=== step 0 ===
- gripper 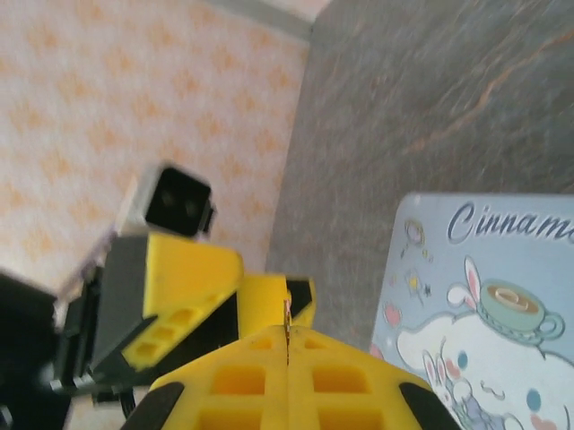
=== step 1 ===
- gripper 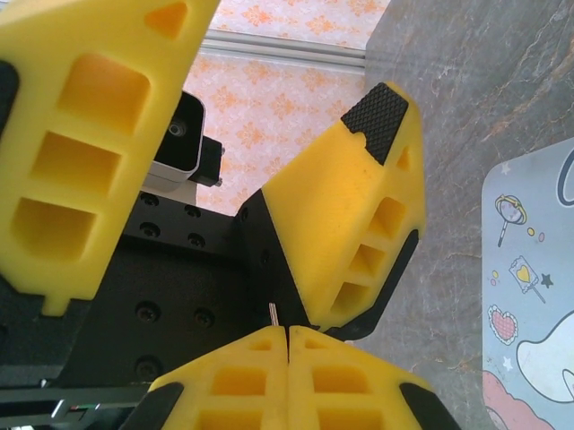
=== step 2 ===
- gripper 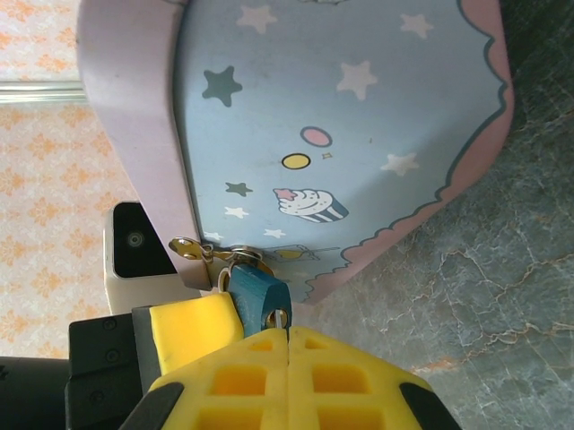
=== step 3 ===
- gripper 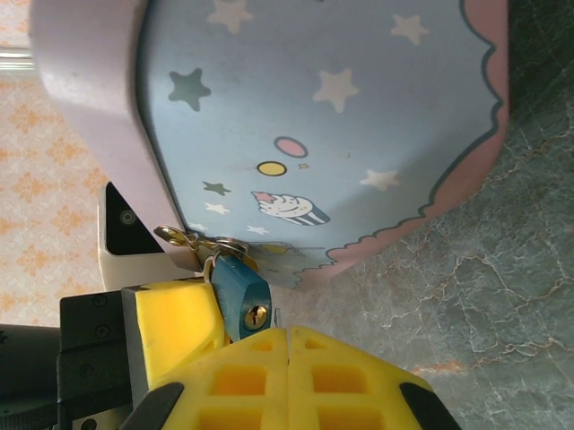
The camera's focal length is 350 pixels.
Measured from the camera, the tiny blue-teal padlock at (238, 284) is four inches away.
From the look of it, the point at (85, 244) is twenty-seven inches from the camera.
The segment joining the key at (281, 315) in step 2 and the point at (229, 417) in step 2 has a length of two inches.
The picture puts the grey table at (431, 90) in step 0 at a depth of thirteen inches.
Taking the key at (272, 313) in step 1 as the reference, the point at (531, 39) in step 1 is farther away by six inches.
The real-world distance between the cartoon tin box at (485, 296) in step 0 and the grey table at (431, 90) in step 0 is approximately ten inches.
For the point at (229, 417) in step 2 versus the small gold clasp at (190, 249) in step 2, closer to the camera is the point at (229, 417) in step 2.
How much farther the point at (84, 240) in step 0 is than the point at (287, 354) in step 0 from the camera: twenty-two inches.
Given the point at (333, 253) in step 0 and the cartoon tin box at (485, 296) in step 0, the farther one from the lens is the point at (333, 253) in step 0.
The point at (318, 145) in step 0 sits twenty-two inches from the camera.
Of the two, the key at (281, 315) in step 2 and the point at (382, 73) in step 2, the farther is the key at (281, 315) in step 2.
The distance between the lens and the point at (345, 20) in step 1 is twenty-six inches.
